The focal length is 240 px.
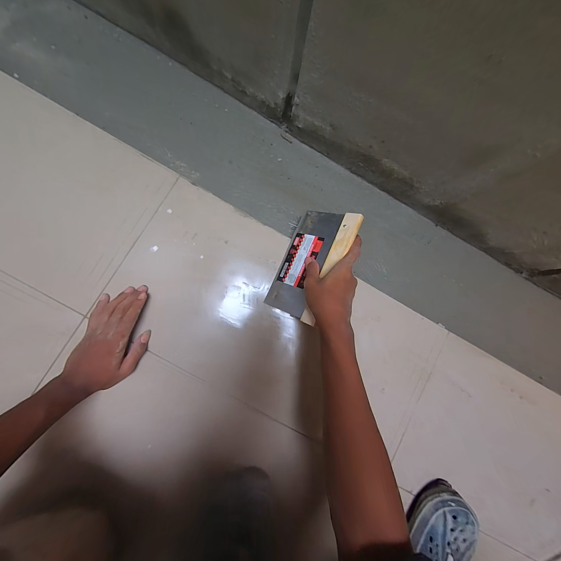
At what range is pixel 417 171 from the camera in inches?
17.14

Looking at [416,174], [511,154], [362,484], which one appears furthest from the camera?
[416,174]

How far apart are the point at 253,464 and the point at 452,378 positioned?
16.29 inches

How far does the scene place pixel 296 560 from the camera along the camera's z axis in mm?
368

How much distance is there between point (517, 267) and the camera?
1.709 ft

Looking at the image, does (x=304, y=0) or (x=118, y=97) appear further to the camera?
(x=118, y=97)

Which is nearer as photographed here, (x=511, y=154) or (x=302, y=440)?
(x=511, y=154)

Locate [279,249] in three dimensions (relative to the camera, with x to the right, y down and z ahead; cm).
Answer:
(-0.2, -6.0, 44.7)

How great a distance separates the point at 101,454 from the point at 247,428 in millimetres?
230

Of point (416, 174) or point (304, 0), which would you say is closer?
point (304, 0)

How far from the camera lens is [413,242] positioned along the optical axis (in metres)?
0.523

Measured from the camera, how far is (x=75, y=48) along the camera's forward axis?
0.482 metres

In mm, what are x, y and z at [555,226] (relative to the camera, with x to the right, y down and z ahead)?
(457, -90, 392)

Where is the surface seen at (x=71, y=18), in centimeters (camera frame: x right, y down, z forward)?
(-42.4, -53.2, 47.8)

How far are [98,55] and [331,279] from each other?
2.167 ft

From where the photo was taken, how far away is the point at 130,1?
0.424m

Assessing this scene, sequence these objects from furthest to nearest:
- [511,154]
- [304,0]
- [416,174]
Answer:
[416,174]
[511,154]
[304,0]

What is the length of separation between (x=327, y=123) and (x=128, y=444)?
66.0 centimetres

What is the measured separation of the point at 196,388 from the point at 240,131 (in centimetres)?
51.8

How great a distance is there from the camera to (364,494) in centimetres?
25.8

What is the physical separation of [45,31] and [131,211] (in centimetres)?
43.6

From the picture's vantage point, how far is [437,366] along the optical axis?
46.1 cm

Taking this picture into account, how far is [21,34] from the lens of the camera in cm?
47.0
